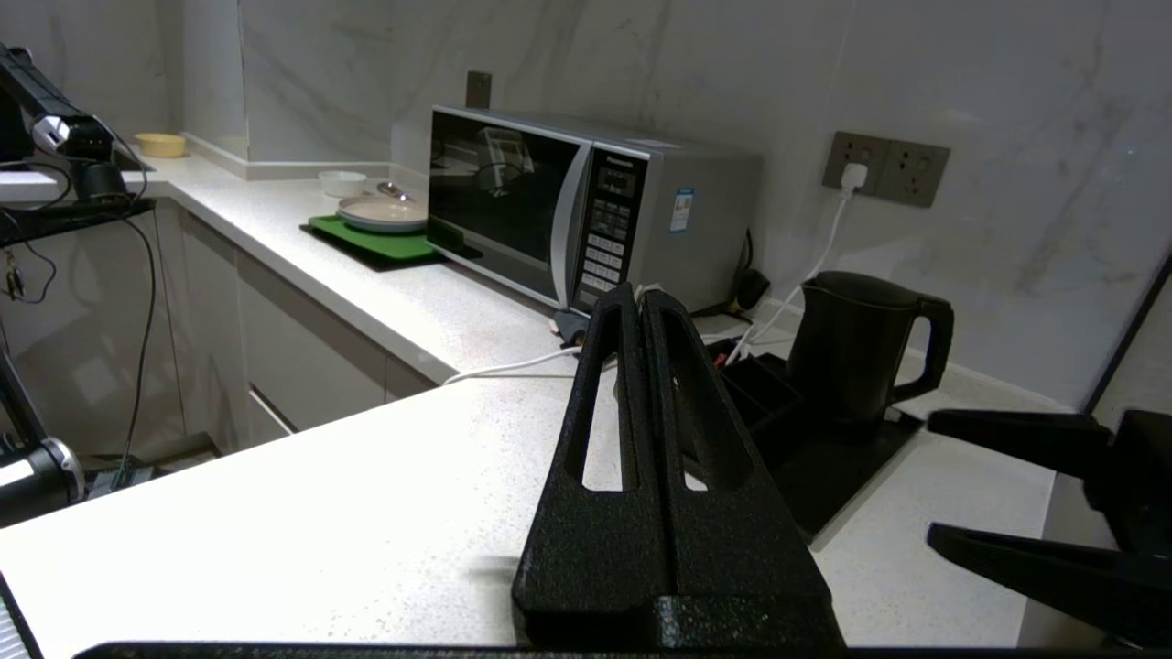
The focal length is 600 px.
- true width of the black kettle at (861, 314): 0.183 m
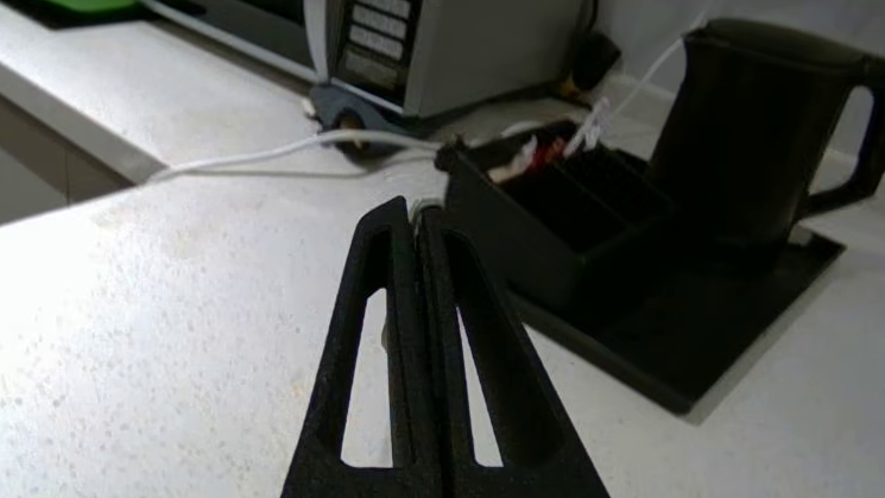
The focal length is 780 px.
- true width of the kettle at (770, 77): 0.183 m
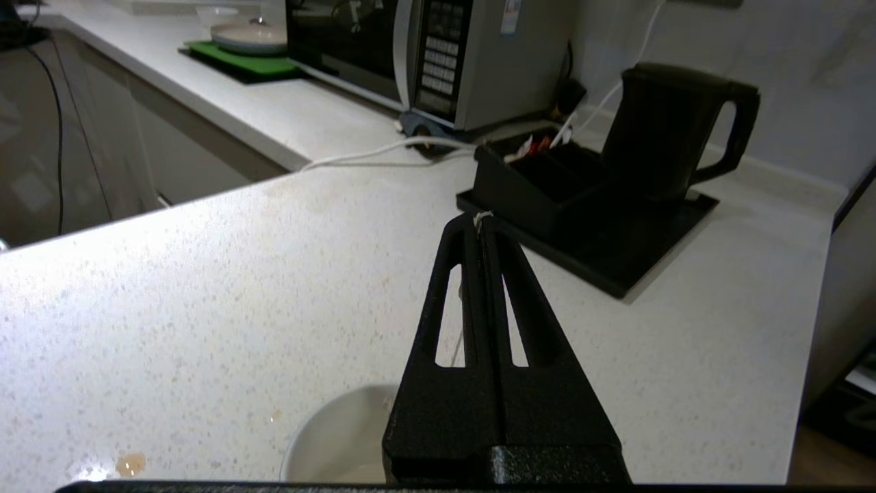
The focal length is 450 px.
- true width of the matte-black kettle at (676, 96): 0.182 m
